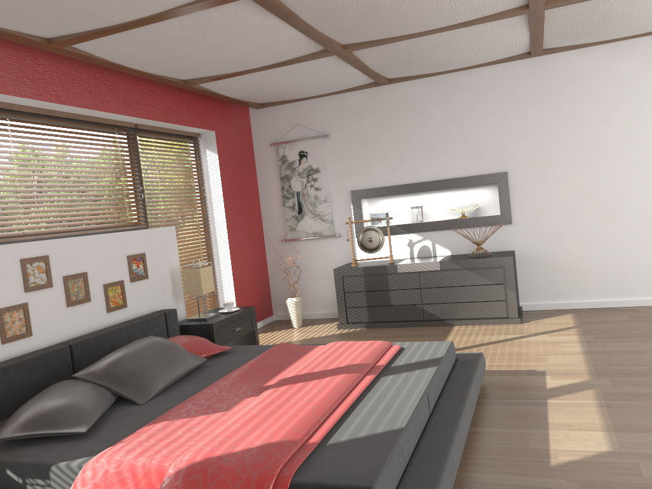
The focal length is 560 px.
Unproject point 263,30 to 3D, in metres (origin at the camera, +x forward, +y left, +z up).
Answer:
(3.54, 0.39, 1.34)

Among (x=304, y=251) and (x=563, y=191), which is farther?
(x=304, y=251)

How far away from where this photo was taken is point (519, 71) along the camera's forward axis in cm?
536

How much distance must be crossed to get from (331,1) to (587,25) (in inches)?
85.7

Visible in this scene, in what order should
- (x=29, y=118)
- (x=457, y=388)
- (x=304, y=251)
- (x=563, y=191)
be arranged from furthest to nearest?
(x=304, y=251)
(x=563, y=191)
(x=29, y=118)
(x=457, y=388)

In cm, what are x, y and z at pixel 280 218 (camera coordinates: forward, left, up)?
(637, 51, 29)

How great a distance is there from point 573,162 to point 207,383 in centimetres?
397

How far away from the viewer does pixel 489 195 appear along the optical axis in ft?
19.0

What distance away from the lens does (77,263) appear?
3709mm

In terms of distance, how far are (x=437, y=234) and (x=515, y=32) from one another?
85.1 inches

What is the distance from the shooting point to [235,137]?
6.04 m

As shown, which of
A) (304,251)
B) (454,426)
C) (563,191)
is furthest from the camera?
(304,251)

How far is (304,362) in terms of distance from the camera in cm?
317

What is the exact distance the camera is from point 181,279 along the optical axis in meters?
4.76

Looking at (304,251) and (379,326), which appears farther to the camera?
(304,251)

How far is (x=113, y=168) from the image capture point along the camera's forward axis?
449 cm

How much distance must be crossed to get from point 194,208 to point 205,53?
2.14 metres

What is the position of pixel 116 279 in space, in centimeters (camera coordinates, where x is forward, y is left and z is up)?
(403, 150, -25)

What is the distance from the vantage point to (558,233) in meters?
5.37

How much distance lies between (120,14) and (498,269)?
364 centimetres

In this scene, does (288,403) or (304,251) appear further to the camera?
(304,251)

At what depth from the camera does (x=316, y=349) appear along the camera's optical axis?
3.53 m

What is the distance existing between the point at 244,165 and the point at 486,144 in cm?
255
